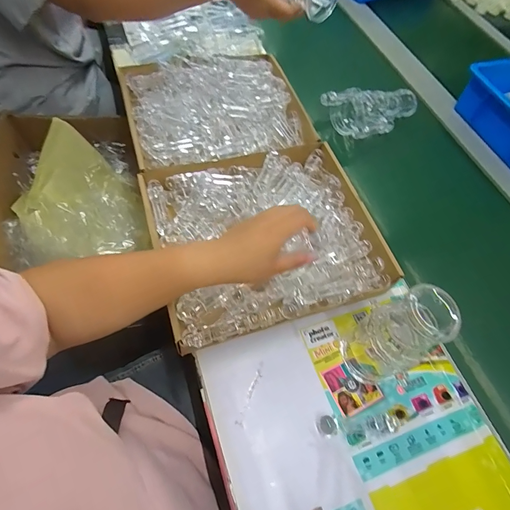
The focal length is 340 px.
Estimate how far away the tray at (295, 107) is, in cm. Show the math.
Edge pixels: (127, 126), (304, 107)
True size: about 31.8 cm
Size in the image = sqrt((304 - 127)^2 + (126 - 107)^2) = 178 px
Depth = focal length * true size / size in the image = 340 * 31.8 / 178 = 60.7 cm
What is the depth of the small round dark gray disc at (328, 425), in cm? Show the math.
Edge pixels: (316, 425), (337, 425)
True size: about 2.6 cm
Size in the image = 337 - 316 = 21 px
Depth = focal length * true size / size in the image = 340 * 2.6 / 21 = 42.1 cm
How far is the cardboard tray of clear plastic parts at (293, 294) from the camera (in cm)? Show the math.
Edge pixels: (168, 314), (388, 247)
True size: about 33.6 cm
Size in the image = sqrt((388 - 168)^2 + (314 - 247)^2) = 230 px
Depth = focal length * true size / size in the image = 340 * 33.6 / 230 = 49.7 cm
